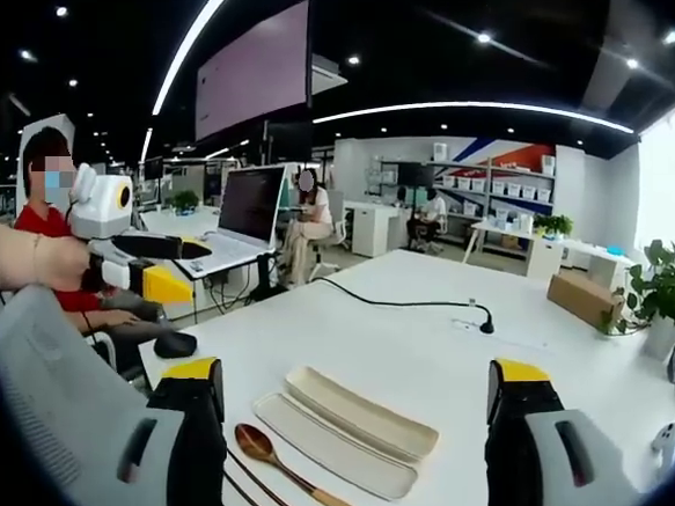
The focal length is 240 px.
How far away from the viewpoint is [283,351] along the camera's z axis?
0.44 m

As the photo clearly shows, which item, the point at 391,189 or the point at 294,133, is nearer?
the point at 294,133

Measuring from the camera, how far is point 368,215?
12.617ft

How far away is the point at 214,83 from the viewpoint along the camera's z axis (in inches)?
26.79

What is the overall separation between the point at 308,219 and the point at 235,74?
1.96 metres

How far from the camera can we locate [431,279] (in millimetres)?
852

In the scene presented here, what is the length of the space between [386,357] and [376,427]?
17.8cm

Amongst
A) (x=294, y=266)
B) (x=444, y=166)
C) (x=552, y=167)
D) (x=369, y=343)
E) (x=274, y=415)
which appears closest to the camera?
(x=274, y=415)

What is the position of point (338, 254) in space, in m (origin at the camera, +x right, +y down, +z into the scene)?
(0.019, 0.017, 3.954)

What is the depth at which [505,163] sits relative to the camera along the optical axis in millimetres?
4408

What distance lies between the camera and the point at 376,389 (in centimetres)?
34.9

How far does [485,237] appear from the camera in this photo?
173.04 inches

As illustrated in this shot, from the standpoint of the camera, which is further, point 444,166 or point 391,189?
point 391,189

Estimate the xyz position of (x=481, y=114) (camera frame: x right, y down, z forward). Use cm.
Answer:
(324.4, -321.8, 426.4)

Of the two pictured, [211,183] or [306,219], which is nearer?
[306,219]

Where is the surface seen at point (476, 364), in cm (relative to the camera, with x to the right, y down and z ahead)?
(26.9, 21.8, 38.8)

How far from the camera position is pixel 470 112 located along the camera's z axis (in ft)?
14.40

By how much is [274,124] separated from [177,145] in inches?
174.23

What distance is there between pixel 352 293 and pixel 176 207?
109.92 inches

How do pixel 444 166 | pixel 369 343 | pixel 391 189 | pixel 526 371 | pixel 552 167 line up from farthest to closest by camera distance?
1. pixel 391 189
2. pixel 444 166
3. pixel 552 167
4. pixel 369 343
5. pixel 526 371

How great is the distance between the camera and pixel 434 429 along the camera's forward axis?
0.23 metres

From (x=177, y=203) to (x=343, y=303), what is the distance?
2.81m

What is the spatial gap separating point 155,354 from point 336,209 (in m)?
2.89
